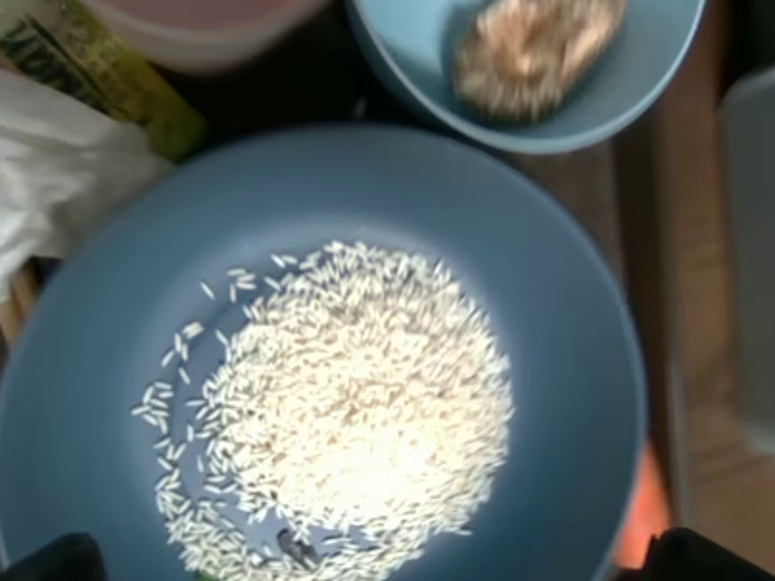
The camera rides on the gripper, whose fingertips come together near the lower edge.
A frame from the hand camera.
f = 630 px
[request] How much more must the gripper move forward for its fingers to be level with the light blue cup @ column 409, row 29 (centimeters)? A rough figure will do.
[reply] 17 cm
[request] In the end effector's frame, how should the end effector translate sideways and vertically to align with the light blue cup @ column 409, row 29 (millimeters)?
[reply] right: 11 mm, up: 75 mm
